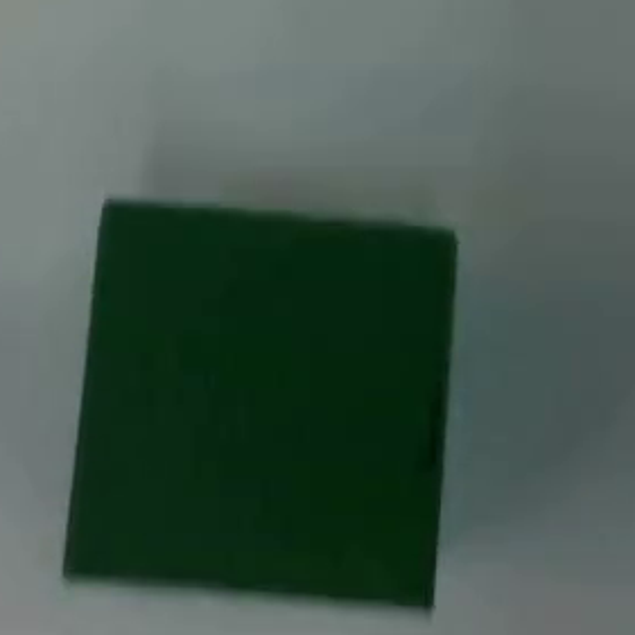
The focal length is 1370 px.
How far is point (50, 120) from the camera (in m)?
0.237
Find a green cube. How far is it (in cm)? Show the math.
Position in the image: (258, 403)
Endpoints: (247, 591), (282, 213)
Apparent span = √((282 - 247)² + (591 - 213)²) = 380 px
Physical span ≈ 5.0 cm
Distance from the camera = focal length × physical span / apparent span = 1370 × 5.0 / 380 = 18.0 cm
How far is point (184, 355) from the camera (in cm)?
18.0
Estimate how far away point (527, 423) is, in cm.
22.8
